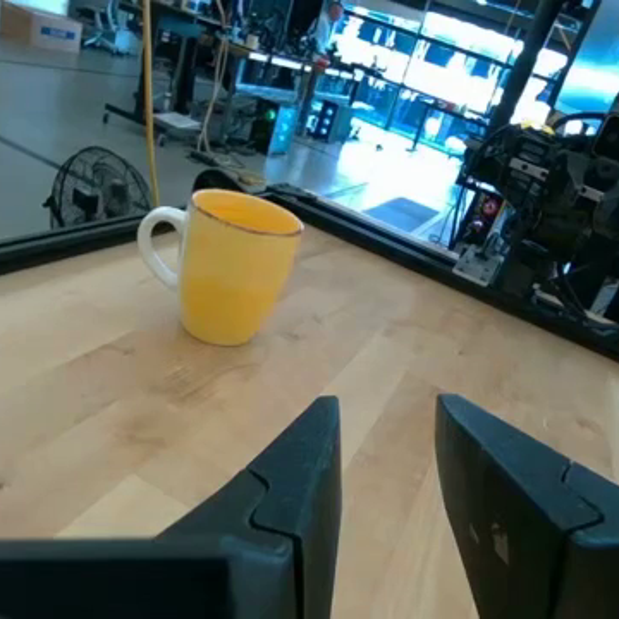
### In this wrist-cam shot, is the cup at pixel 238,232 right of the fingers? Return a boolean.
False

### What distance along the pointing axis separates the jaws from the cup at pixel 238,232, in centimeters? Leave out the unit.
28

